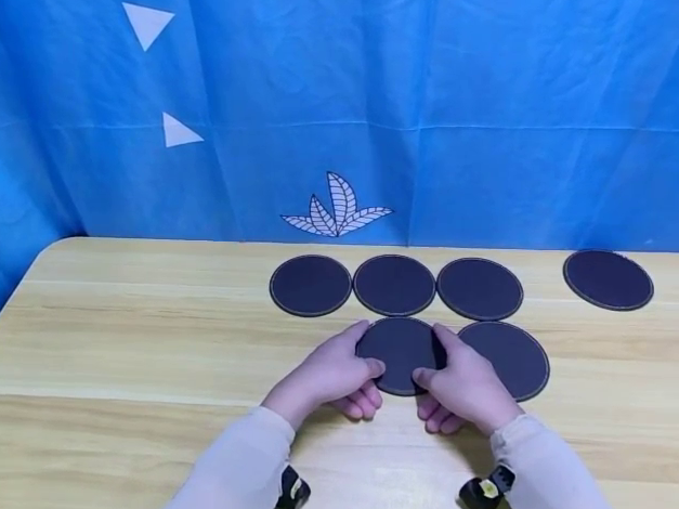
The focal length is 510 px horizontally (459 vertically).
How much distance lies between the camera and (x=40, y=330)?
0.654m

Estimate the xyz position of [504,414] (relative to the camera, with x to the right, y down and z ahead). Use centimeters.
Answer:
(14.7, 15.7, 47.9)

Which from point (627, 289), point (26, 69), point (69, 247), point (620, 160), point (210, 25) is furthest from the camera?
point (69, 247)

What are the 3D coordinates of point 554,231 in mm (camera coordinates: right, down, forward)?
(299, -37, 719)

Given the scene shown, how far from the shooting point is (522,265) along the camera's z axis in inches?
27.97

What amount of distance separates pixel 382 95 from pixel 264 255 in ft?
1.020

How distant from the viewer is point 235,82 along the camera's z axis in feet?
1.776

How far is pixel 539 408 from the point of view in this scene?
22.68 inches

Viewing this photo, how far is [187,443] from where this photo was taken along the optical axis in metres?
0.547

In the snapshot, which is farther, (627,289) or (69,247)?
(69,247)

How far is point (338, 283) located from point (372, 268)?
54 mm

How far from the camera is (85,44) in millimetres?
518

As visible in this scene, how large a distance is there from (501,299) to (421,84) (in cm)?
32.2

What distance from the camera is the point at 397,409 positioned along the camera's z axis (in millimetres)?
577

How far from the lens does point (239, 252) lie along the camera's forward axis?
0.742 metres

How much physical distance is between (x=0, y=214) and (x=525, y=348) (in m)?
0.700

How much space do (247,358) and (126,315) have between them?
0.181 m

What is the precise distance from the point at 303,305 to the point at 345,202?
0.161m

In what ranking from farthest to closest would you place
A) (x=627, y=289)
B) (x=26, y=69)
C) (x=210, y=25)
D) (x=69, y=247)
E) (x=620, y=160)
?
1. (x=69, y=247)
2. (x=627, y=289)
3. (x=620, y=160)
4. (x=26, y=69)
5. (x=210, y=25)

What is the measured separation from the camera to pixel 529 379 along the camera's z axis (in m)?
0.598

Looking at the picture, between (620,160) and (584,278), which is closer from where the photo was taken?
(620,160)

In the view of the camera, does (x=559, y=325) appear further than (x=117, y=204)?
No

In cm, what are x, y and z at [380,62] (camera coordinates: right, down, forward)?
(4.3, -22.5, 52.1)
